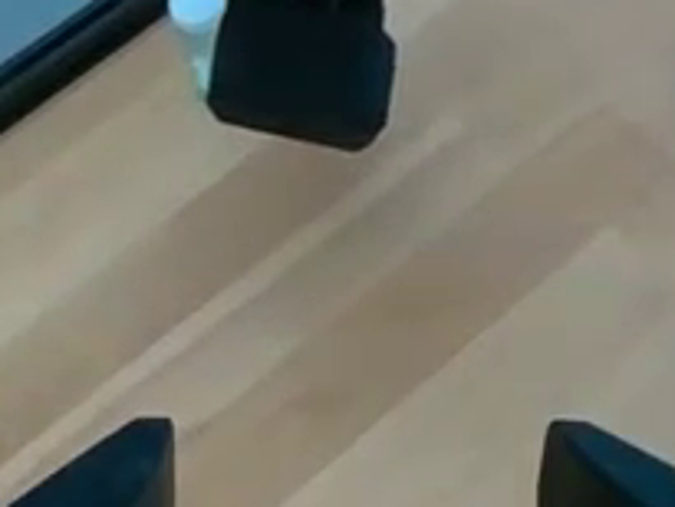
### Nearer to camera: point x=327, y=120, or point x=426, y=317?
point x=327, y=120

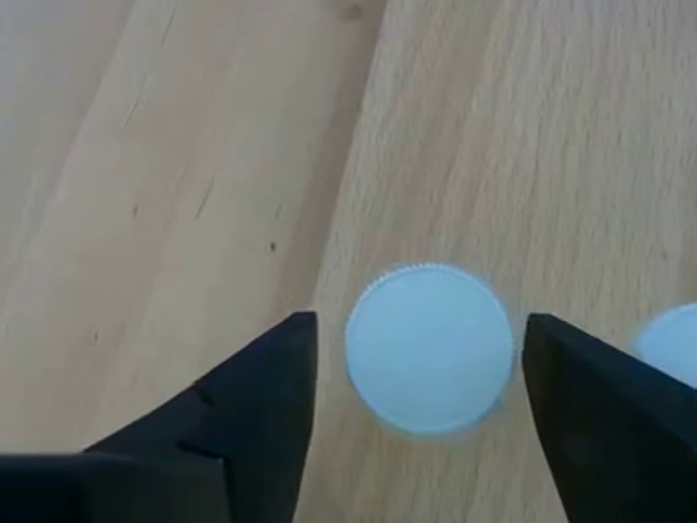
### Nearer to camera: point x=94, y=145, or point x=303, y=375?
point x=303, y=375

